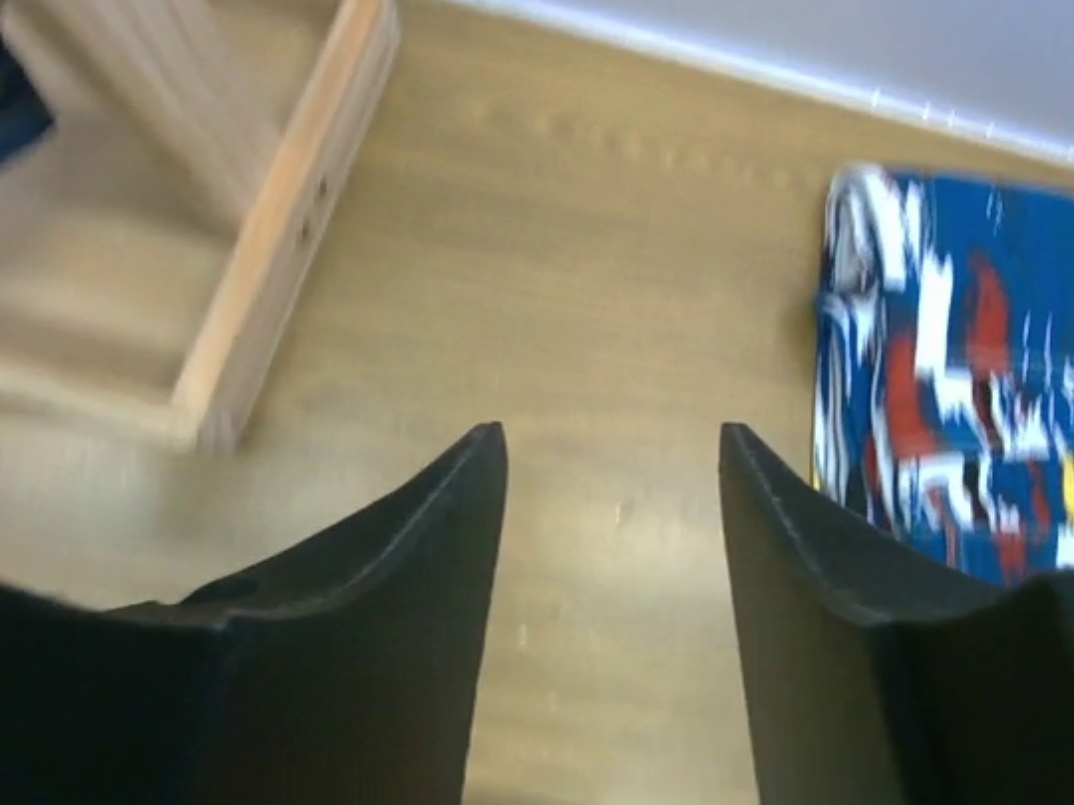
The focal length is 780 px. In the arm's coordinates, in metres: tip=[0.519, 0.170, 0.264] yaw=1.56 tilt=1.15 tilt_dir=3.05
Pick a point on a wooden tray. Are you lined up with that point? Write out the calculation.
Wooden tray: at (144, 315)
Going straight down, the gripper lands at: (541, 510)
Offset right in the picture ≈ -0.189 m
Offset up in the picture ≈ 0.089 m
Picture right, in the arm's axes = (cos(yaw), sin(yaw)) = (cos(1.56), sin(1.56)) = (0.011, 1.000)
Picture up, in the arm's axes = (-sin(yaw), cos(yaw)) = (-1.000, 0.011)
Move = offset right × picture right + offset up × picture up = -0.189 × (0.011, 1.000) + 0.089 × (-1.000, 0.011) = (-0.091, -0.188) m
Target = tip + move = (0.519, 0.170) + (-0.091, -0.188) = (0.428, -0.018) m
Length of the move = √((-0.091)² + (-0.188)²) = 0.209 m
Lined up (within 0.02 m)? 0.209 ≥ 0.02, so no
